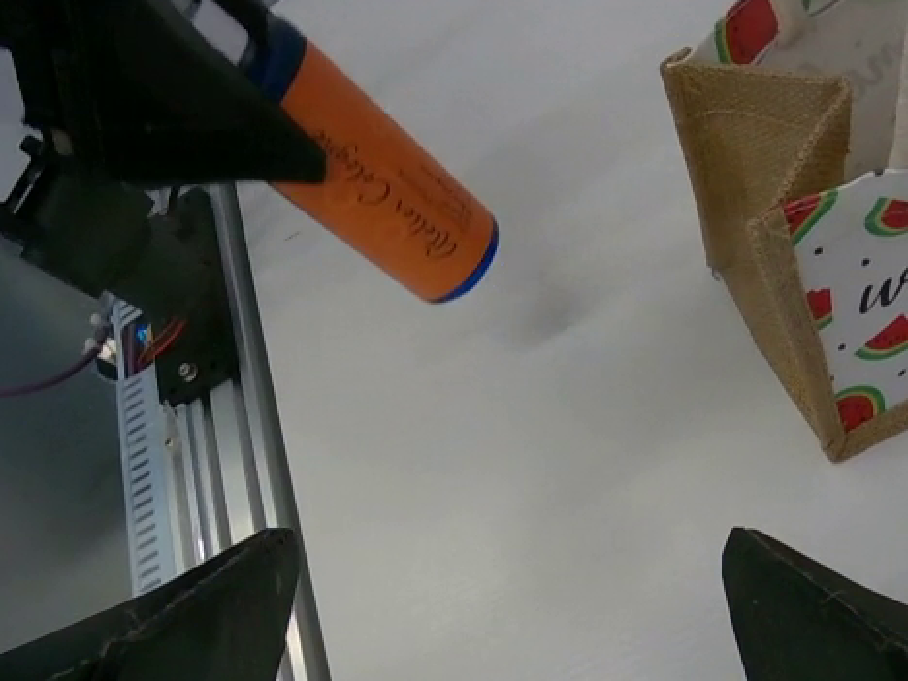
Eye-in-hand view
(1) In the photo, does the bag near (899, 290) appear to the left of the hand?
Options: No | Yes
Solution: No
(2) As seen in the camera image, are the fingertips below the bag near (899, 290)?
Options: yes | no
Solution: yes
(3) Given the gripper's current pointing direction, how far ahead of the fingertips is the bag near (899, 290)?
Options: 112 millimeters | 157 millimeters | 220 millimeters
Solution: 157 millimeters
